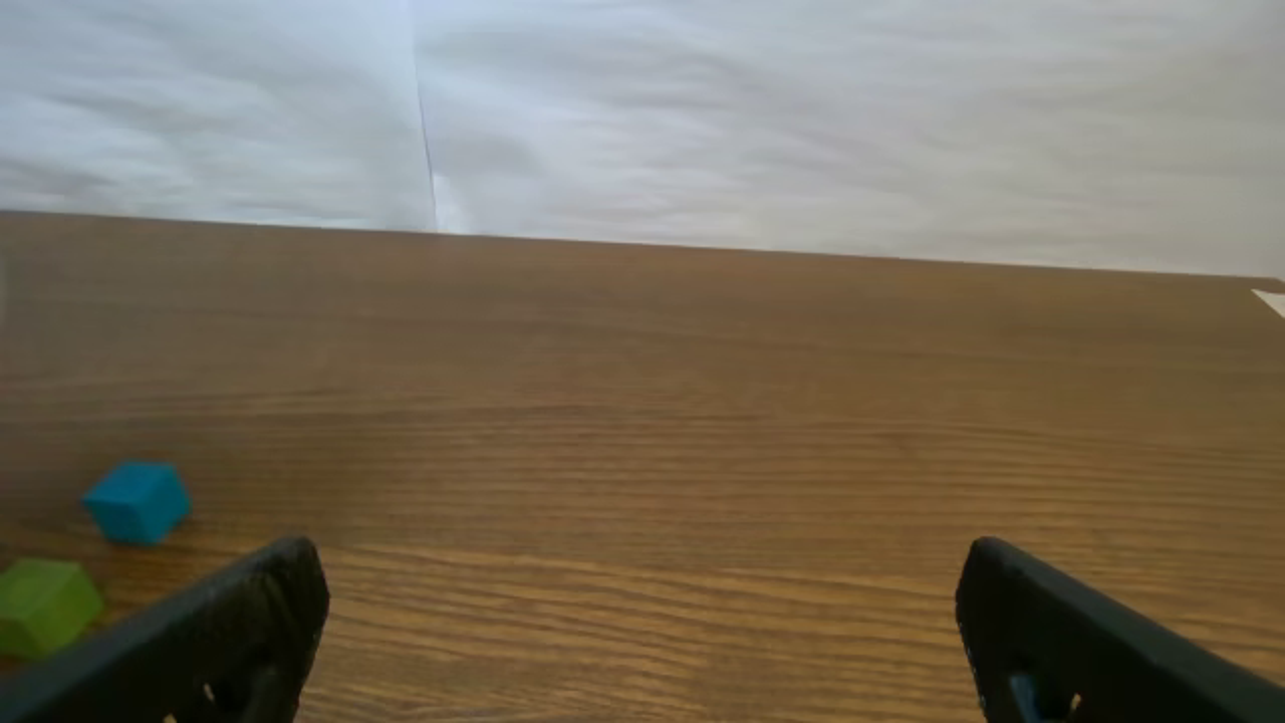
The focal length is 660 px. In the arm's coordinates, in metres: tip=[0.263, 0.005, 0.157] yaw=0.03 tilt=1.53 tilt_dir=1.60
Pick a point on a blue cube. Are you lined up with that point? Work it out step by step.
Blue cube: pixel (135, 503)
Going straight down, the gripper lands: below the image
Offset right in the image ≈ -0.233 m
Offset up in the image ≈ 0.154 m
Image right, in the arm's axes = (cos(yaw), sin(yaw)) = (cos(0.03), sin(0.03)) = (1.000, 0.030)
Image up, in the arm's axes = (-sin(yaw), cos(yaw)) = (-0.030, 1.000)
Move = offset right * image right + offset up * image up = -0.233 * (1.000, 0.030) + 0.154 * (-0.030, 1.000) = (-0.238, 0.147) m
Target = tip + move = (0.263, 0.005) + (-0.238, 0.147) = (0.025, 0.152) m
Distance to move = sqrt((-0.238)^2 + 0.147^2) = 0.280 m
Lined up (within 0.02 m)? 0.280 >= 0.02, so no
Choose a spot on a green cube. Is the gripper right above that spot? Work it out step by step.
Green cube: pixel (51, 601)
Going straight down, the gripper lands: below the image
Offset right in the image ≈ -0.228 m
Offset up in the image ≈ 0.099 m
Image right, in the arm's axes = (cos(yaw), sin(yaw)) = (cos(0.03), sin(0.03)) = (1.000, 0.030)
Image up, in the arm's axes = (-sin(yaw), cos(yaw)) = (-0.030, 1.000)
Move = offset right * image right + offset up * image up = -0.228 * (1.000, 0.030) + 0.099 * (-0.030, 1.000) = (-0.231, 0.092) m
Target = tip + move = (0.263, 0.005) + (-0.231, 0.092) = (0.032, 0.097) m
Distance to move = sqrt((-0.231)^2 + 0.092^2) = 0.249 m
Lined up (within 0.02 m)? 0.249 >= 0.02, so no
